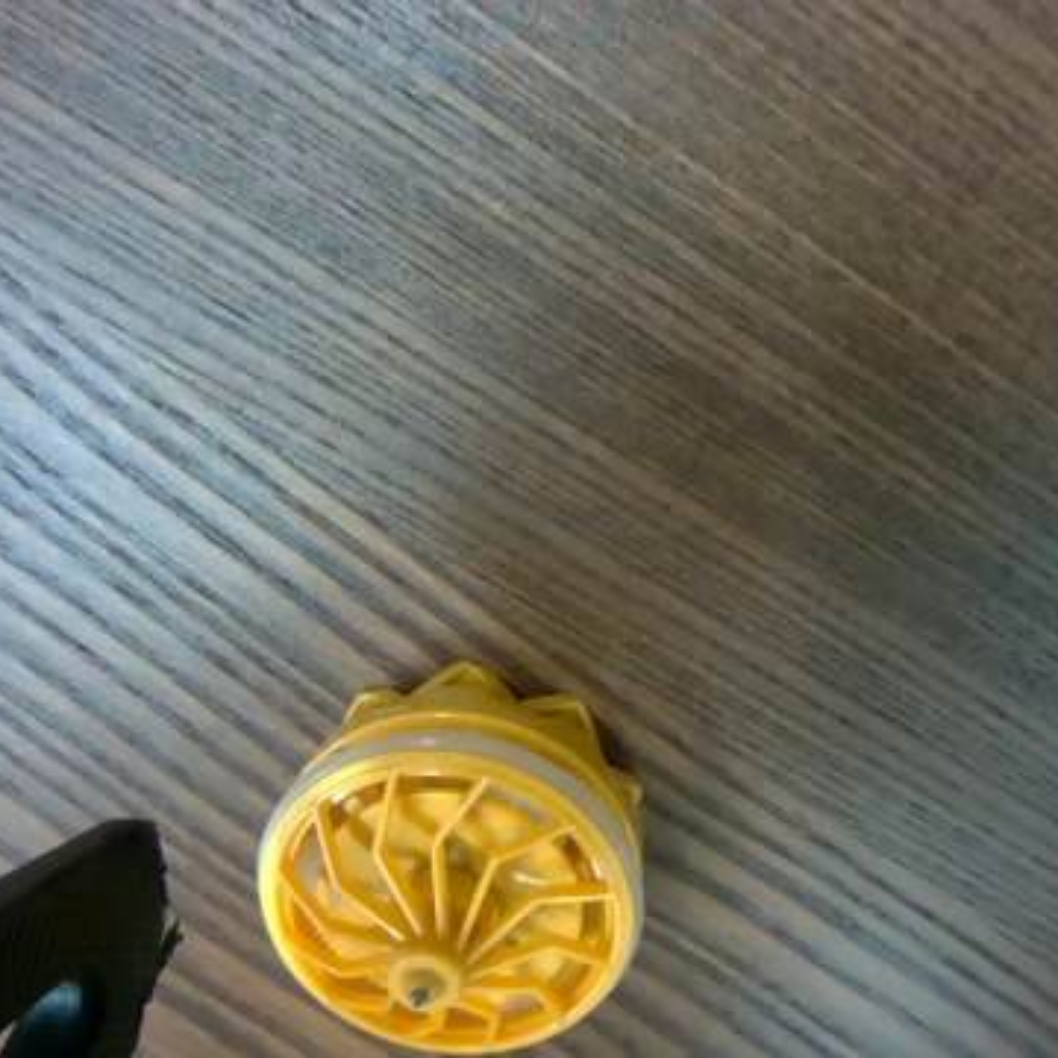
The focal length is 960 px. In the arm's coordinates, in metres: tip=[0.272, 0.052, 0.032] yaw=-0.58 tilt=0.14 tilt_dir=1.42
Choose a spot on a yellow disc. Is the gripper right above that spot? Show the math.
Yellow disc: at (451, 853)
Going straight down, the gripper lands at: (637, 666)
Gap right in the picture ≈ -0.022 m
Gap up in the picture ≈ -0.016 m
Picture right, in the arm's axes = (cos(yaw), sin(yaw)) = (cos(-0.58), sin(-0.58)) = (0.836, -0.548)
Picture up, in the arm's axes = (-sin(yaw), cos(yaw)) = (0.548, 0.836)
Move = gap right · picture right + gap up · picture up = -0.022 · (0.836, -0.548) + (-0.016) · (0.548, 0.836) = (-0.027, -0.001) m
New position = tip + move = (0.272, 0.052) + (-0.027, -0.001) = (0.245, 0.051) m
Length of the move = √((-0.027)² + (-0.001)²) = 0.027 m
Lined up (within 0.02 m)? 0.027 ≥ 0.02, so no
